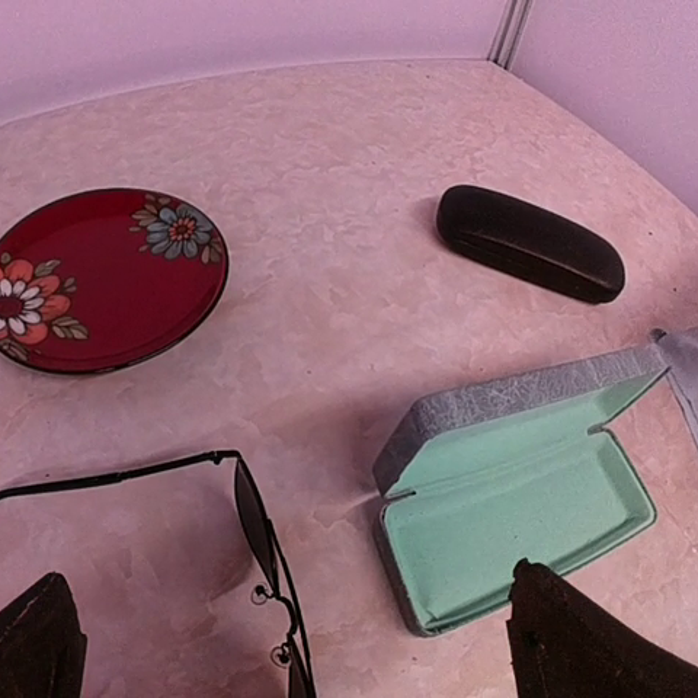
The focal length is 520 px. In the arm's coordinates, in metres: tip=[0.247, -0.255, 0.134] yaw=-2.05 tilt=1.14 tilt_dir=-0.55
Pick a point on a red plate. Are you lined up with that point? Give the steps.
Red plate: at (103, 277)
Spot straight below the gripper: (255, 654)
Gap right in the picture ≈ -0.099 m
Gap up in the picture ≈ 0.209 m
Picture right, in the arm's axes = (cos(yaw), sin(yaw)) = (cos(-2.05), sin(-2.05)) = (-0.461, -0.887)
Picture up, in the arm's axes = (-sin(yaw), cos(yaw)) = (0.887, -0.461)
Move = gap right * picture right + gap up * picture up = -0.099 * (-0.461, -0.887) + 0.209 * (0.887, -0.461) = (0.231, -0.009) m
New position = tip + move = (0.247, -0.255) + (0.231, -0.009) = (0.478, -0.264) m
Distance to move = sqrt(0.231^2 + (-0.009)^2) = 0.231 m
Lined up (within 0.02 m)? 0.231 >= 0.02, so no
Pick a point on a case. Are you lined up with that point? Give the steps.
Case: at (505, 471)
Spot straight below the gripper: (255, 654)
Gap right in the picture ≈ 0.134 m
Gap up in the picture ≈ 0.089 m
Picture right, in the arm's axes = (cos(yaw), sin(yaw)) = (cos(-2.05), sin(-2.05)) = (-0.461, -0.887)
Picture up, in the arm's axes = (-sin(yaw), cos(yaw)) = (0.887, -0.461)
Move = gap right * picture right + gap up * picture up = 0.134 * (-0.461, -0.887) + 0.089 * (0.887, -0.461) = (0.017, -0.160) m
New position = tip + move = (0.247, -0.255) + (0.017, -0.160) = (0.264, -0.415) m
Distance to move = sqrt(0.017^2 + (-0.160)^2) = 0.161 m
Lined up (within 0.02 m)? 0.161 >= 0.02, so no
